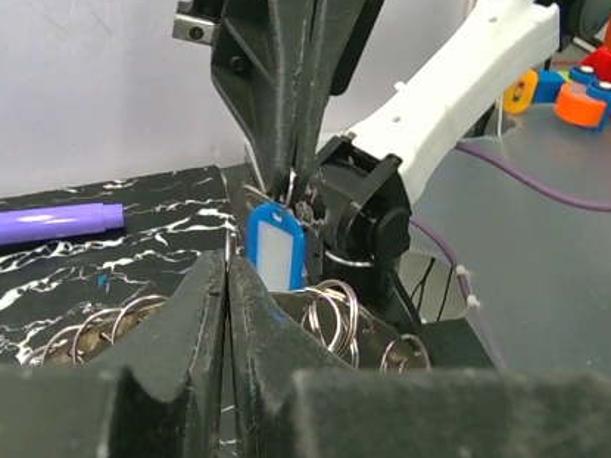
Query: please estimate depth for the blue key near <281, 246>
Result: The blue key near <281, 246> appears at a camera distance of 0.192 m.
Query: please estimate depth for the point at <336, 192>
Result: The point at <336, 192> appears at a camera distance of 0.435 m.
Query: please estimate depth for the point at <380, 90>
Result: The point at <380, 90> appears at a camera distance of 0.756 m.
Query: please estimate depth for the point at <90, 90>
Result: The point at <90, 90> appears at a camera distance of 0.622 m.
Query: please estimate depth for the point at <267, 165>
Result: The point at <267, 165> appears at a camera distance of 0.186 m.
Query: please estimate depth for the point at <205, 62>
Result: The point at <205, 62> appears at a camera distance of 0.641 m.
